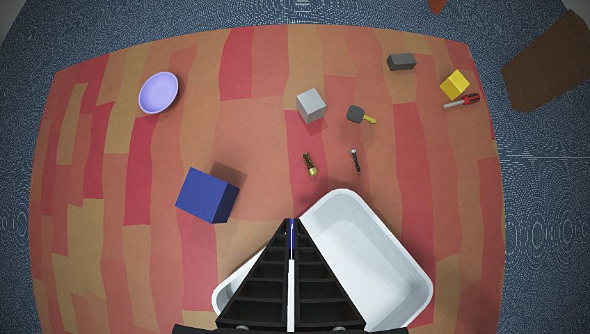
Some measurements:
the bolt at (355,159) left/right of gripper: Right.
gripper-frame vertical shift to the bowl at (158,92): Up: 3.0 in.
the block at (401,62) L/R of the fingertips: Right.
end effector lateral offset to point (232,98): Left: 3.9 in.
tool-frame up/down offset to the block at (310,106): Up: 1.9 in.
fingertips to the key at (357,115): Right: 4.1 in, up: 1.2 in, forward: 9.7 in.
